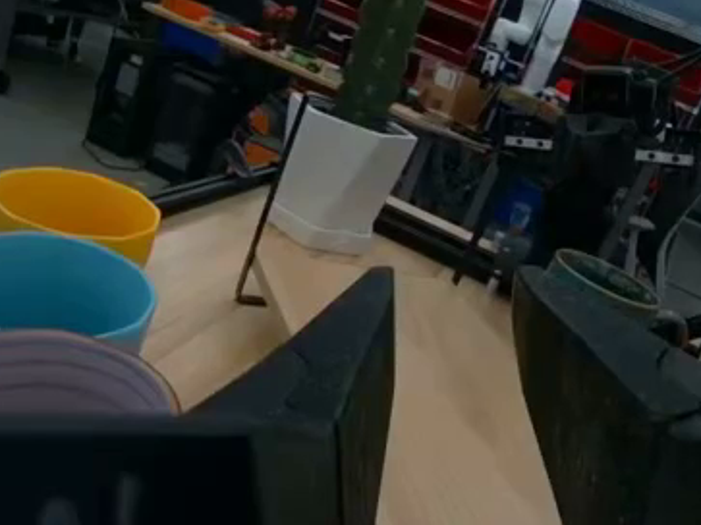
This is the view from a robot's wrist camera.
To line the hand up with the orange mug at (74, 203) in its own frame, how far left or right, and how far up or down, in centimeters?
left 20.6 cm; down 7.6 cm
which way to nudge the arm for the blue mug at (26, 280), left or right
left
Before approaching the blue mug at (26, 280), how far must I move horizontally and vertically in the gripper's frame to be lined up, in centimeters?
left 18.5 cm; down 8.1 cm
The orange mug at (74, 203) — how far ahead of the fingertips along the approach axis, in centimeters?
24.4 cm
